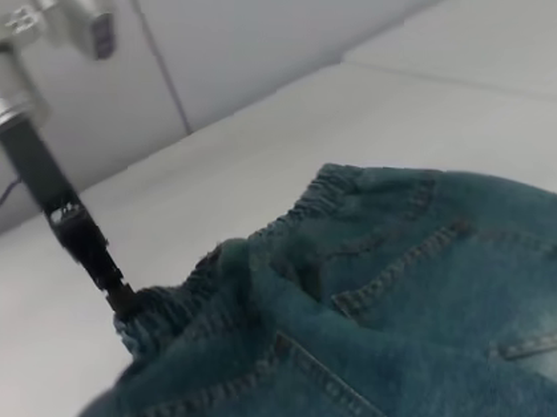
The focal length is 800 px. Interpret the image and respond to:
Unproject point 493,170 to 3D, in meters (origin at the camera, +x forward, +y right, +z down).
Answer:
(0.598, 0.157, -0.028)

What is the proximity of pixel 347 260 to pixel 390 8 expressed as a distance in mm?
523

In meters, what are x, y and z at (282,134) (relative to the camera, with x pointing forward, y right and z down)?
(0.819, 0.004, -0.075)

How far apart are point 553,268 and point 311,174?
28.4cm

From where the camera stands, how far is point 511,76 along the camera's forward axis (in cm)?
74.2

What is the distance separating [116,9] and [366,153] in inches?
12.72

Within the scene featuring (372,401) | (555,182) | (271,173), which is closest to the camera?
(372,401)

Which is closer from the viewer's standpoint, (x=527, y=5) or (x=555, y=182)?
(x=555, y=182)

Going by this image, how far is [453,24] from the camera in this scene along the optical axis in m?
0.930

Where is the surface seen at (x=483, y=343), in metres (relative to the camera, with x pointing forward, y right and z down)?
(0.426, 0.106, 0.070)

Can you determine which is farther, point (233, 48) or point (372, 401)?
point (233, 48)

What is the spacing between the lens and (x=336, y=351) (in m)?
0.453

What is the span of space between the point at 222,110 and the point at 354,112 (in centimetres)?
19.1

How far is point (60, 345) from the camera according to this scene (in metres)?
0.601

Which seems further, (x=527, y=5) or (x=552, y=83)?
(x=527, y=5)

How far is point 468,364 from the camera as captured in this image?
0.390 m

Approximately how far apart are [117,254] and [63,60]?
0.812ft

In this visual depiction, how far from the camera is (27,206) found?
2.877 ft

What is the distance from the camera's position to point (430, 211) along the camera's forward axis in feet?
1.834

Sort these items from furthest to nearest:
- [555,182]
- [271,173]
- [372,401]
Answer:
[271,173], [555,182], [372,401]

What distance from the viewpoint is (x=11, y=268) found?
2.533 ft

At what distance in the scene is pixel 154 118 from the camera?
900mm

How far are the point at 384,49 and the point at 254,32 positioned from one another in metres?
0.153
